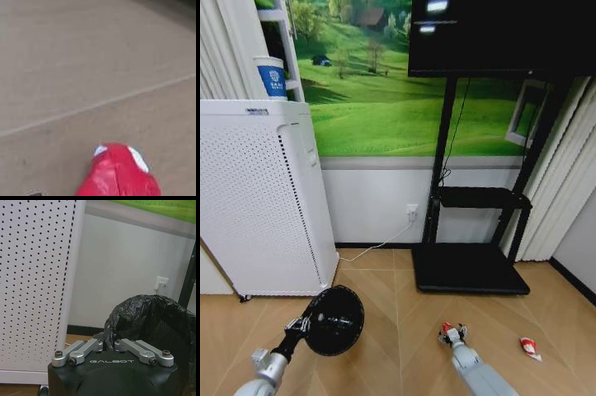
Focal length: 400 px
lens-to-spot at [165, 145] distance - 29.4 centimeters
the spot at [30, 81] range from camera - 28.1 centimeters
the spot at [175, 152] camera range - 29.4 centimeters
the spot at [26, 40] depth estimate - 30.2 centimeters
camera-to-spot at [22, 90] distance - 27.4 centimeters
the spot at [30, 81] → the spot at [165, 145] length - 10.9 centimeters
